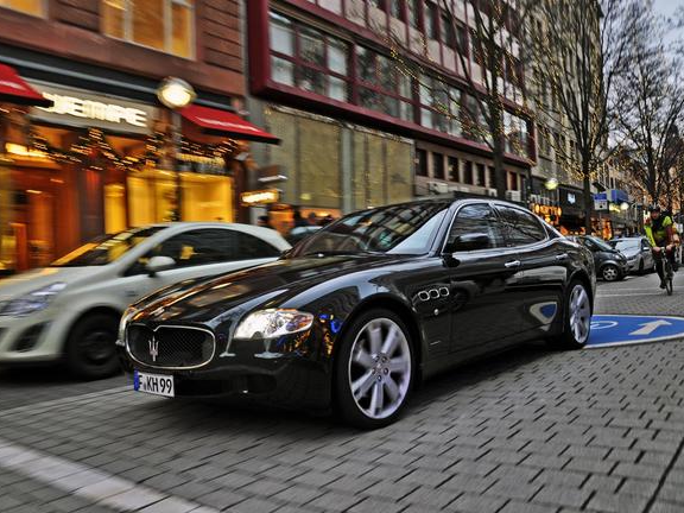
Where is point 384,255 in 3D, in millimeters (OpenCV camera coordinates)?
(295, -4, 4287)

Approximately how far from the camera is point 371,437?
3.47 metres

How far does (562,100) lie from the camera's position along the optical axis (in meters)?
21.2

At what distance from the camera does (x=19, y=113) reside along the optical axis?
1156 cm

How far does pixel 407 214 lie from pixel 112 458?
2.78 meters

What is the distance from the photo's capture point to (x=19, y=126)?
11.7m

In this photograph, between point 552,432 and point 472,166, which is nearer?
point 552,432

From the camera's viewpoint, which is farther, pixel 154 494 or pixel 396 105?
pixel 396 105

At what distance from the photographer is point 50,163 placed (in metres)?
12.8

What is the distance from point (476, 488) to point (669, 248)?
10742mm

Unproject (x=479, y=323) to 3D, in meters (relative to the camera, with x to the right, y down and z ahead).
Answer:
(1.01, 0.50, 4.52)

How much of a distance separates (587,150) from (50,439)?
22.6 m

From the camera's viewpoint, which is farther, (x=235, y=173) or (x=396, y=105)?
(x=396, y=105)

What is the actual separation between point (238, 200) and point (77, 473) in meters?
13.8

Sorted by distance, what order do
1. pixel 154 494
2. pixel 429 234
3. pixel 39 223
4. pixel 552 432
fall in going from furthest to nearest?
pixel 39 223
pixel 429 234
pixel 552 432
pixel 154 494

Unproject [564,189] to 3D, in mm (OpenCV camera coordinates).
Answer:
(14827, -4471, 40893)

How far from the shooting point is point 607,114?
22.8 m

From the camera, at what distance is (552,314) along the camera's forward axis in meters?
5.60

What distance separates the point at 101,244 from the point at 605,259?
50.2 ft

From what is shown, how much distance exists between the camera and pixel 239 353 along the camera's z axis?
3288mm

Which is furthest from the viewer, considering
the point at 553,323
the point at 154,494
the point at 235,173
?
the point at 235,173

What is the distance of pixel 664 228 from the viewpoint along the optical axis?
11.9m

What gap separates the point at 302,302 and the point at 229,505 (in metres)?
1.18
